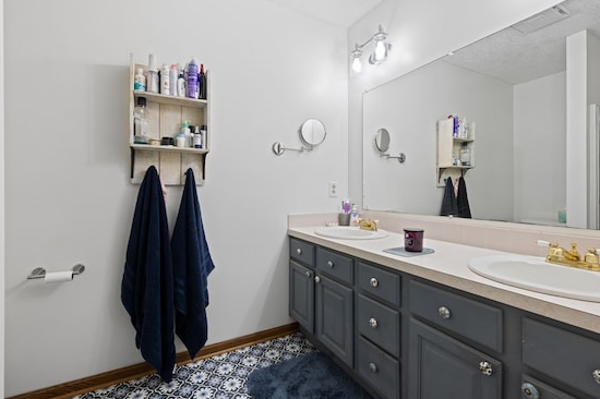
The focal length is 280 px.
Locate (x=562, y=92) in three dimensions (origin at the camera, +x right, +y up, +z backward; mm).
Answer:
(1129, 464, -1188)

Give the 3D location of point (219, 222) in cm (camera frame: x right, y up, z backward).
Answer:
(-54, -16, -190)

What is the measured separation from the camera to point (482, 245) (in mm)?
1462

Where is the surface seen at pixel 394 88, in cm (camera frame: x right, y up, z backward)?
(68, 80, -199)

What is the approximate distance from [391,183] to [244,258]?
3.92 feet

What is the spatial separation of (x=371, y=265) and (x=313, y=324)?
28.9 inches

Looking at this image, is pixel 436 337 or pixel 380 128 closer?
pixel 436 337

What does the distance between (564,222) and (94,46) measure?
2483 mm

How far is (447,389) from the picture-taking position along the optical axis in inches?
40.8

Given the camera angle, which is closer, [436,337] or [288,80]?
[436,337]

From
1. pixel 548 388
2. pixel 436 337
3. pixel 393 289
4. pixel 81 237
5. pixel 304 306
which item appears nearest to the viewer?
pixel 548 388

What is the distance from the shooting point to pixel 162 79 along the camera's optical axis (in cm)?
159

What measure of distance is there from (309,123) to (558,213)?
158cm

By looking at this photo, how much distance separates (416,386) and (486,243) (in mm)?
777

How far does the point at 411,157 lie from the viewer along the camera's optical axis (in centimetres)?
191

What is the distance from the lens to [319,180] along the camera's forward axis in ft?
7.48

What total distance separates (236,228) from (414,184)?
126 centimetres

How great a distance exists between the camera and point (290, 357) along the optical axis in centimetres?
189

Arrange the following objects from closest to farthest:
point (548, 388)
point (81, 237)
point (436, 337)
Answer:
point (548, 388) < point (436, 337) < point (81, 237)

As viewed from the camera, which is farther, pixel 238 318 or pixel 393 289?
pixel 238 318

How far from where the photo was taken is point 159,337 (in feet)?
5.04

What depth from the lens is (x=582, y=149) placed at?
3.72 ft

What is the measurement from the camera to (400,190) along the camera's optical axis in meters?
1.99
